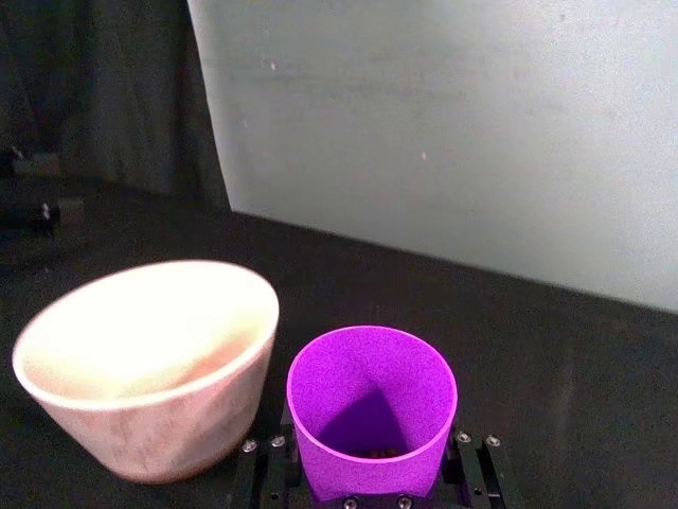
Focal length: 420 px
Operator: The spot at pixel (x=182, y=63) — depth?
Robot: The camera is 78.9 centimeters from the spot at pixel (x=182, y=63).
Operator: Range to the purple cup at (x=370, y=408)?
Robot: It's about 16.3 centimeters away.
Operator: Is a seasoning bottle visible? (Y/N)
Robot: N
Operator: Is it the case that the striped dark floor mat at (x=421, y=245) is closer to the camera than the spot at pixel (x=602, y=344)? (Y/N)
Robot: I can't spot any striped dark floor mat.
